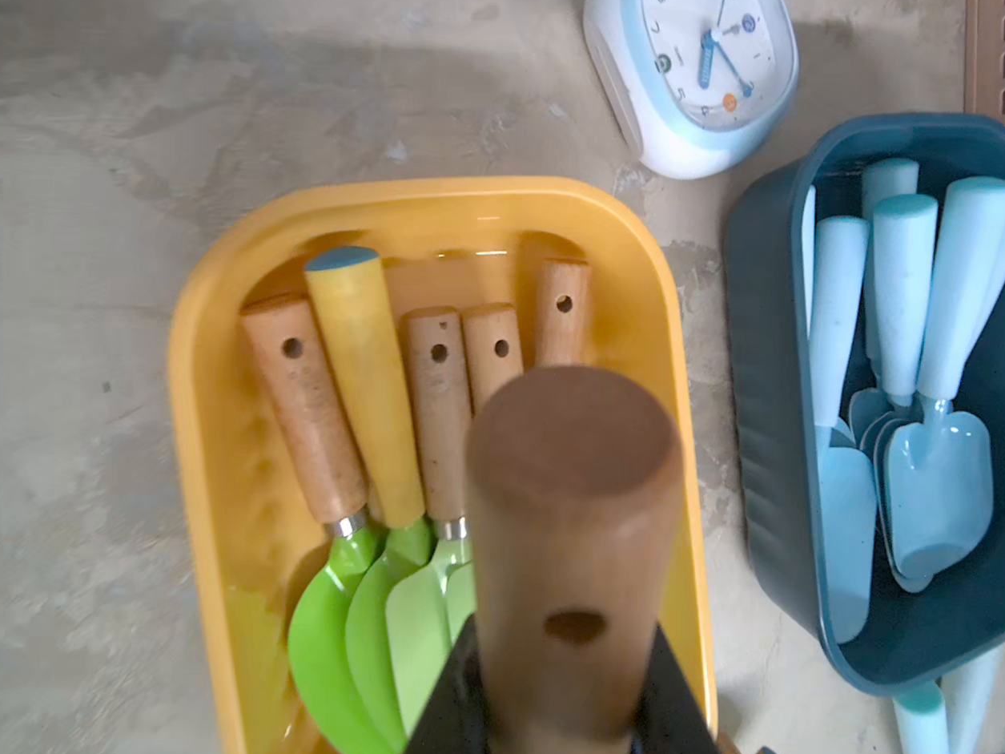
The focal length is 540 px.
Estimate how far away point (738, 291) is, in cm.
26.3
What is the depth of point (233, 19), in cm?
19.8
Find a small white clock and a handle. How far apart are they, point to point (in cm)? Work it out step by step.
Small white clock: at (685, 22), depth ≈ 23.0 cm
Handle: at (979, 199), depth ≈ 24.4 cm
Gap in the image plane ≈ 15.2 cm
Depth gap = 24.4 − 23.0 = 1.4 cm
Total distance = √(gap in the image plane² + depth gap²) = √(15.2² + 1.4²) = 15.3 cm
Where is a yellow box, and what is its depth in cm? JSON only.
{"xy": [461, 235], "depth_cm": 21.1}
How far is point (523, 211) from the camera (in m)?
0.195
